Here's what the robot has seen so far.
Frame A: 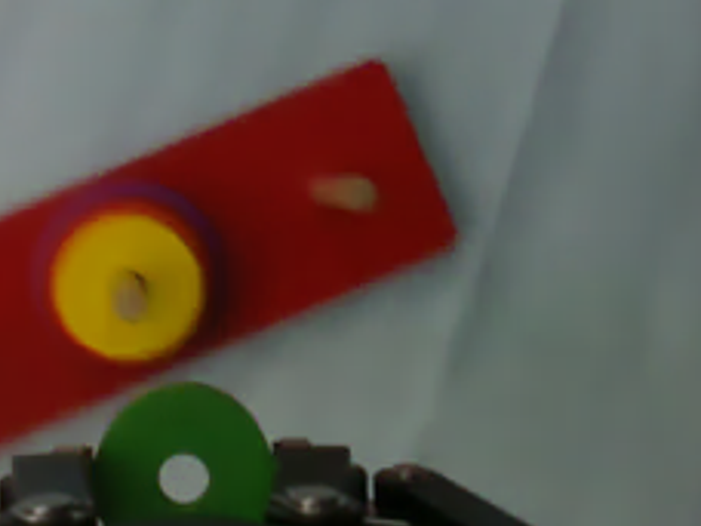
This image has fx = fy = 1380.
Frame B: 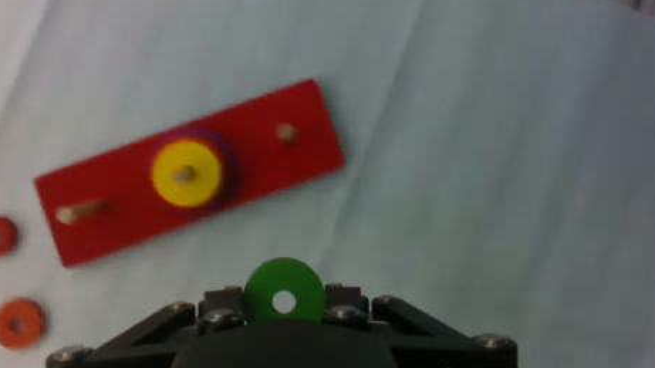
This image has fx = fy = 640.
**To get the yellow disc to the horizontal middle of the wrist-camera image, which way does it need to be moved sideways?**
right

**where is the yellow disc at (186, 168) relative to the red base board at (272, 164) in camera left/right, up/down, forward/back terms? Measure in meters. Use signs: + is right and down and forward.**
(-0.042, 0.002, -0.008)

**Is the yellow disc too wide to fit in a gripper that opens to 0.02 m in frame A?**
Yes

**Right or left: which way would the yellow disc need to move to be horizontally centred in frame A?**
right

